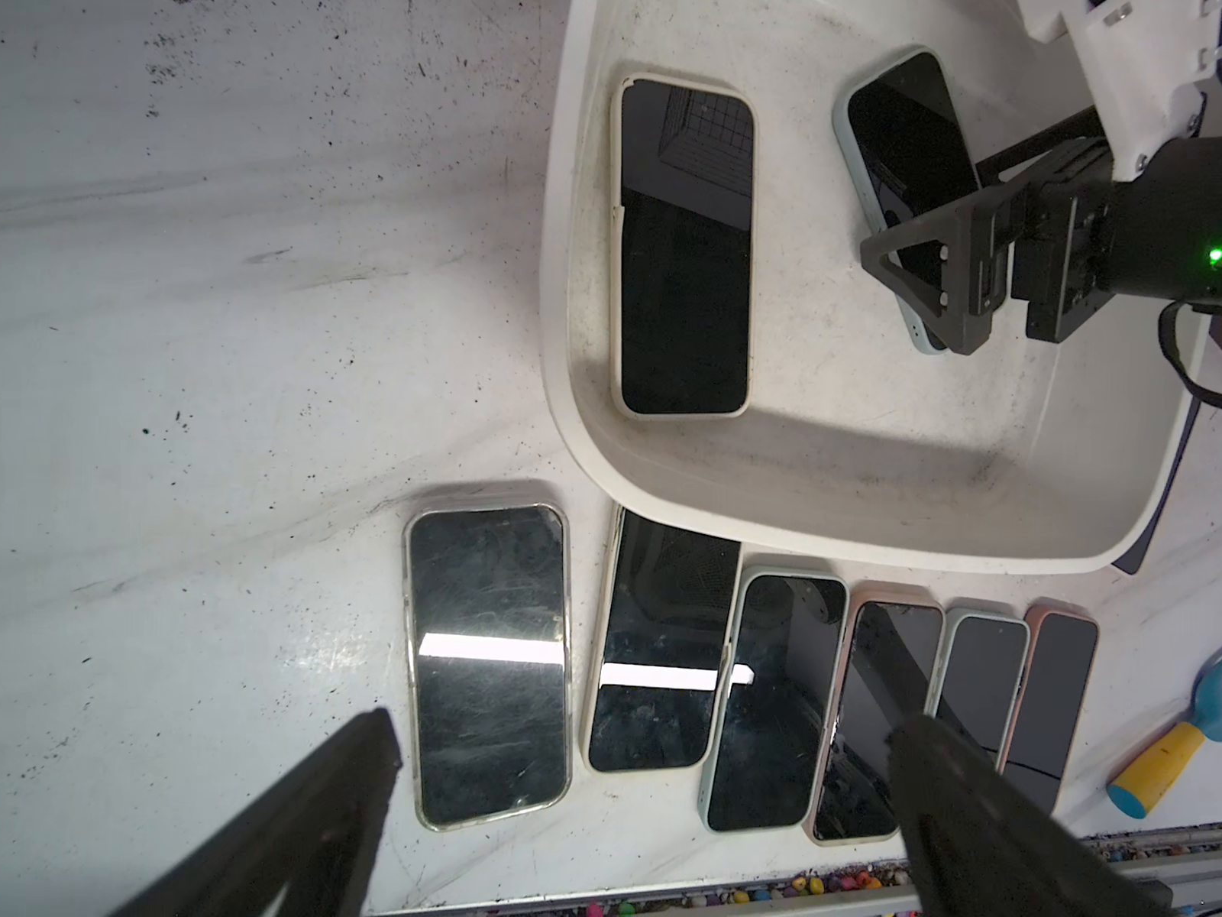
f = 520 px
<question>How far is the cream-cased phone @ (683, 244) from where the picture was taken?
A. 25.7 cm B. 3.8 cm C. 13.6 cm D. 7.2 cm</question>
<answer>A</answer>
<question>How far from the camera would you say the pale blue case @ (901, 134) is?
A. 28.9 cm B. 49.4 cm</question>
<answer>A</answer>
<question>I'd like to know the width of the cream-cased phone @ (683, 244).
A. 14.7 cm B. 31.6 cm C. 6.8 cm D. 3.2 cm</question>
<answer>C</answer>
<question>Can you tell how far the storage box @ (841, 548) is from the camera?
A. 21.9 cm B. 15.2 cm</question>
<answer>A</answer>
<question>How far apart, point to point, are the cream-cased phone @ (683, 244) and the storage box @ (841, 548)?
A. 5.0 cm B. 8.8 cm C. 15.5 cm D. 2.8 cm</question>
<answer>C</answer>
